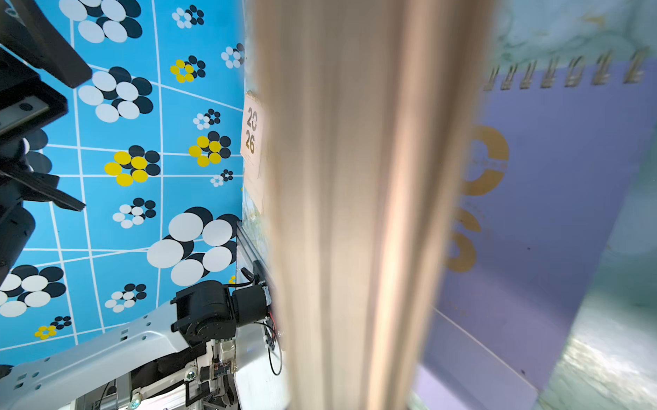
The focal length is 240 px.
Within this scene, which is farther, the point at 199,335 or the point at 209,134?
the point at 209,134

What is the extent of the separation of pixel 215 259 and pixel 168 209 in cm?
18.7

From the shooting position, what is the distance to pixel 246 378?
62.4 centimetres

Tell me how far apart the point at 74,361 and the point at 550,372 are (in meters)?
0.52

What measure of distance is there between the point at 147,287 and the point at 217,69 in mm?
560

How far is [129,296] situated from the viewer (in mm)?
634

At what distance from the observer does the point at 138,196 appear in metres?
0.58

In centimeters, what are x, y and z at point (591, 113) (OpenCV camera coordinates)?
(11.3, -3.7, 9.5)

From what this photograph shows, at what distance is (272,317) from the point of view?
1.404ft

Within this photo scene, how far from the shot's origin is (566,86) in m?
0.10

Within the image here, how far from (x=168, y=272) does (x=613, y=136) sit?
82.1cm

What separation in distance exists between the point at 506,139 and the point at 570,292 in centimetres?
7.5

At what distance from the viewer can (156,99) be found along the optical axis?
54.5cm

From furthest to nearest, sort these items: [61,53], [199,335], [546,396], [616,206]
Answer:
[199,335]
[61,53]
[546,396]
[616,206]

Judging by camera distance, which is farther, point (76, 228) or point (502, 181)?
point (76, 228)

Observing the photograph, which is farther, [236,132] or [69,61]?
[236,132]

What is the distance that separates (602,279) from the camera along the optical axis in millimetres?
98

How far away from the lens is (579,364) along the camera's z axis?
0.10 metres

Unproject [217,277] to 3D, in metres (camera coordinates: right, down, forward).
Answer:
(-0.338, 0.204, 0.738)

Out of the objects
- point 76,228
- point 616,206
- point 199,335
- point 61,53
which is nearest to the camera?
point 616,206

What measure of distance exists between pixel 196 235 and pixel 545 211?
0.74 meters

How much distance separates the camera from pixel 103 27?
47.6 centimetres

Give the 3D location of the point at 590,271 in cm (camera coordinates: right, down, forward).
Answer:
(11.7, 2.8, 10.1)
